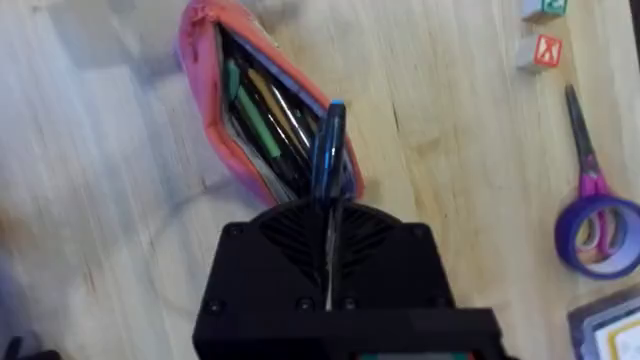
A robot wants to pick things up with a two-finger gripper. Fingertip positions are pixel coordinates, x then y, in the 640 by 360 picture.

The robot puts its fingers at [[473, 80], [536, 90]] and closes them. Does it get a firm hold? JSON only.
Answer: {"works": false, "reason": "misses"}

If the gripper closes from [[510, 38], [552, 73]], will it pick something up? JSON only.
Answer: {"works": true}

